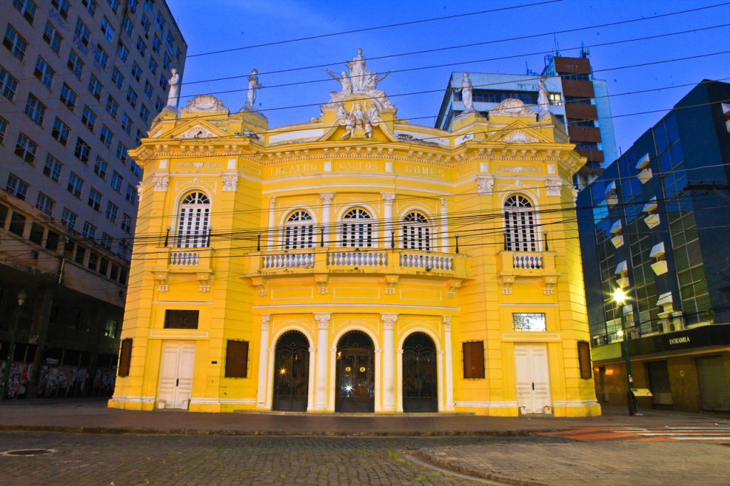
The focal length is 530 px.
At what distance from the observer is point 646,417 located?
68.4 ft

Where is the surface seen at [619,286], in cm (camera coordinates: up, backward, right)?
(-287, -3450, 1665)

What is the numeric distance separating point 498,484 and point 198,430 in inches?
343

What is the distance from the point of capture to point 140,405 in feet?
66.0

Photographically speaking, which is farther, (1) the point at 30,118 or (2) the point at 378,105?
(1) the point at 30,118

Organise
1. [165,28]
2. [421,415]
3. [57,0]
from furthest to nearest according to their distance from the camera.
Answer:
[165,28], [57,0], [421,415]

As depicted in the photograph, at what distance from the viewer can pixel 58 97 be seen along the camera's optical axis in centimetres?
3491

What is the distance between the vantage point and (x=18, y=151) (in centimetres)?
3136

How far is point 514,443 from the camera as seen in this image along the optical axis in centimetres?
1203

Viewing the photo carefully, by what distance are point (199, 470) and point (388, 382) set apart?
12666 mm

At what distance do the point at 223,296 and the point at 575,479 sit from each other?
16.1 m

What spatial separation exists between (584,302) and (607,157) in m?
37.8

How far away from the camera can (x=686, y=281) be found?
27.0m

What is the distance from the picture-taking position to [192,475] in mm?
7793

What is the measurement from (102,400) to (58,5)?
25.8 m

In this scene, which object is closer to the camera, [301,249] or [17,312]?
[301,249]

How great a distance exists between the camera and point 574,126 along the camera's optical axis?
182 ft

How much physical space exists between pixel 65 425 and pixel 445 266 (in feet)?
45.8

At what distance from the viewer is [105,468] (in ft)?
27.2

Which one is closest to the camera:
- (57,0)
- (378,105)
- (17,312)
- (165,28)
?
(378,105)

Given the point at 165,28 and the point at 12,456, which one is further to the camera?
the point at 165,28

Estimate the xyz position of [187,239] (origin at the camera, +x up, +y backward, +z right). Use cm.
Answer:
(14, -2219, -747)

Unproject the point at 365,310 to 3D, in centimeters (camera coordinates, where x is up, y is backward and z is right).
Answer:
(-265, -2073, 1)
